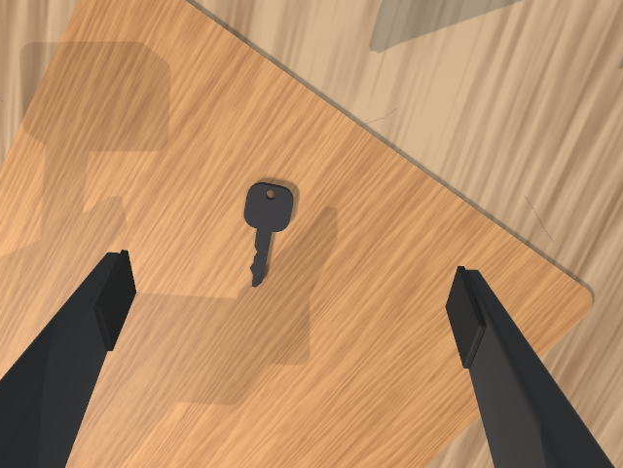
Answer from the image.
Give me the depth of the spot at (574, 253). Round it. 21 cm
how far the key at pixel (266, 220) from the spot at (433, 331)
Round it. 9 cm
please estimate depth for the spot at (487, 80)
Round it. 19 cm
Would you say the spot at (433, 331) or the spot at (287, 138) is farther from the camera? The spot at (433, 331)
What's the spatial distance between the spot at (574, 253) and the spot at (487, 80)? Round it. 8 cm
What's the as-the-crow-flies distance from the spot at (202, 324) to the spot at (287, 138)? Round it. 9 cm
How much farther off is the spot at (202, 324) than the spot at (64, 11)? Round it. 4 cm
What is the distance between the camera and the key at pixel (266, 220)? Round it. 20 cm
